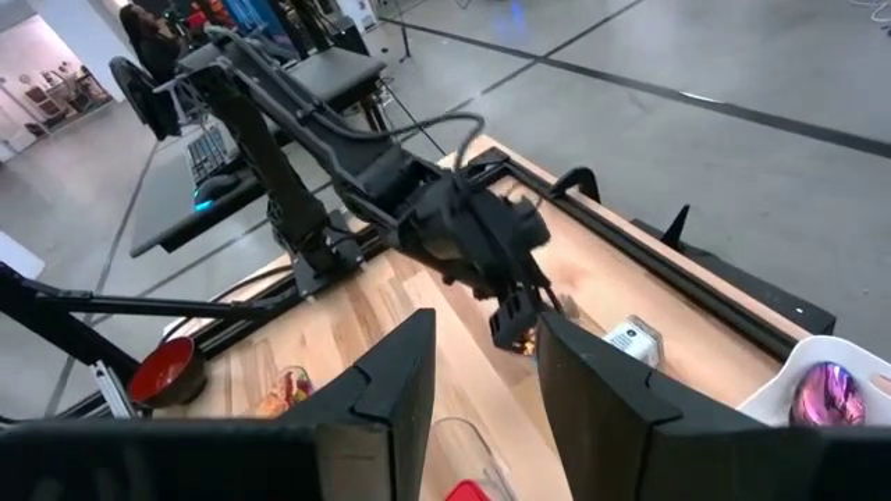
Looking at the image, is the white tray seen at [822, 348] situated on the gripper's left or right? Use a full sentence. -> Relative to the end effector, the white tray seen at [822, 348] falls on the right.
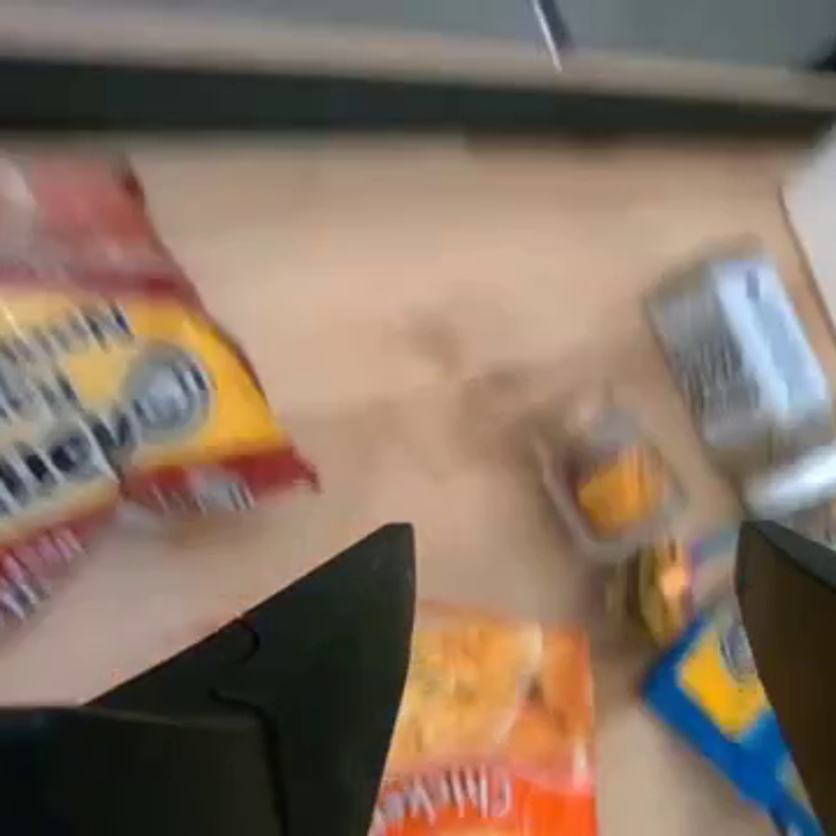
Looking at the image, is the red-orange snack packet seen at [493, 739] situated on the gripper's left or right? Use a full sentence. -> Relative to the end effector, the red-orange snack packet seen at [493, 739] falls on the left.
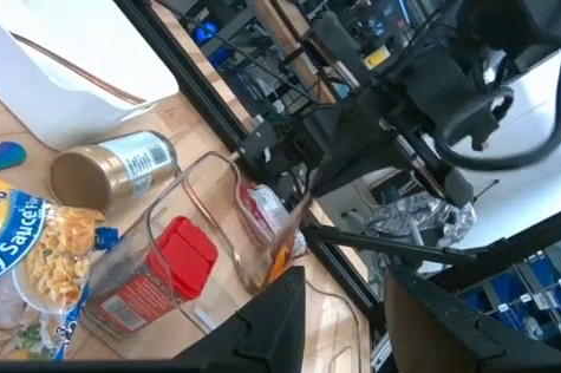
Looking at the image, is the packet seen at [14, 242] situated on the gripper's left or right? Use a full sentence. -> Relative to the end effector, the packet seen at [14, 242] falls on the left.
